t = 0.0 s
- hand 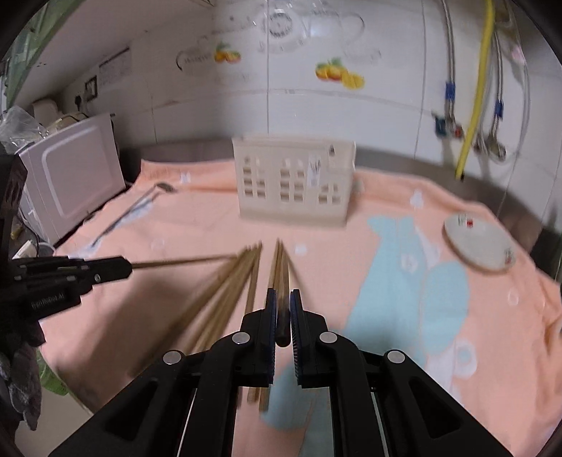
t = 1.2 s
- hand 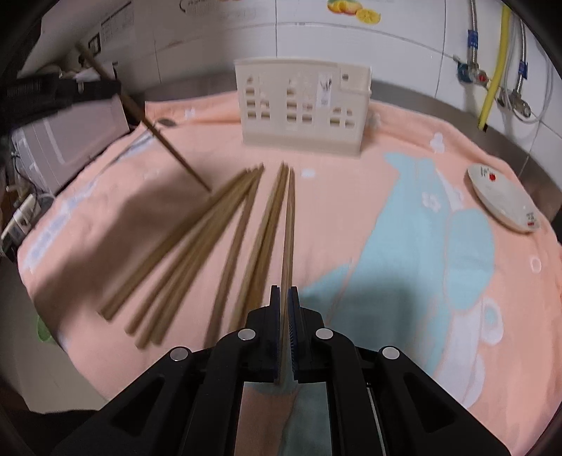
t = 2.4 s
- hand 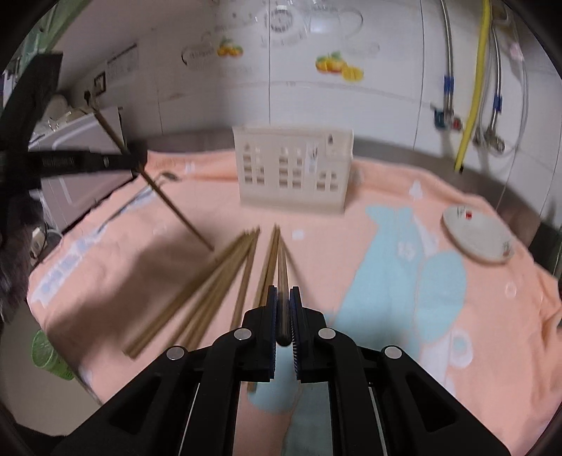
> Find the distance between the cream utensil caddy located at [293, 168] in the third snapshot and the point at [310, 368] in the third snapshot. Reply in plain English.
A straight line from the cream utensil caddy located at [293, 168] in the third snapshot to the point at [310, 368] in the third snapshot would be 307 millimetres long.
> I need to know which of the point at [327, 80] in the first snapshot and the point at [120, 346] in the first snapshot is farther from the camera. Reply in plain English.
Between the point at [327, 80] in the first snapshot and the point at [120, 346] in the first snapshot, the greater distance from the camera belongs to the point at [327, 80] in the first snapshot.
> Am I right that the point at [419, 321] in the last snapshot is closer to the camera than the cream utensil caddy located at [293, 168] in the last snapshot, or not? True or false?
true
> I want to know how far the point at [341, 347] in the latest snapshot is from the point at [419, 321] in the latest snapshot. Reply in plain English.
In the real scene, the point at [341, 347] in the latest snapshot and the point at [419, 321] in the latest snapshot are separated by 203 millimetres, point to point.
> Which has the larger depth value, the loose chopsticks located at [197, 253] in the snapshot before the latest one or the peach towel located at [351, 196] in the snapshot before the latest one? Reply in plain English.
Checking the loose chopsticks located at [197, 253] in the snapshot before the latest one against the peach towel located at [351, 196] in the snapshot before the latest one, the farther from the camera turns out to be the peach towel.
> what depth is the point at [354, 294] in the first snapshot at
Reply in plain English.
Relative to the camera, the point at [354, 294] in the first snapshot sits at a depth of 255 millimetres.
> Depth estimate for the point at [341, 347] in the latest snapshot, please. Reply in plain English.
Measured from the camera, the point at [341, 347] in the latest snapshot is 64 millimetres away.
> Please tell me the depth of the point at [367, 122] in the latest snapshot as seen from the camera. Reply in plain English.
The distance between the camera and the point at [367, 122] in the latest snapshot comes out to 385 millimetres.
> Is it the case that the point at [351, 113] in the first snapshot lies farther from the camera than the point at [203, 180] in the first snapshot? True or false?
false
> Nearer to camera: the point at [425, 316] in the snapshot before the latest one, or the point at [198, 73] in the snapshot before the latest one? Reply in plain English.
Between the point at [425, 316] in the snapshot before the latest one and the point at [198, 73] in the snapshot before the latest one, the one more in the foreground is the point at [425, 316] in the snapshot before the latest one.
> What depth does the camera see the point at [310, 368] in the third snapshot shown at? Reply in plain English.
The distance between the camera and the point at [310, 368] in the third snapshot shown comes out to 61 millimetres.
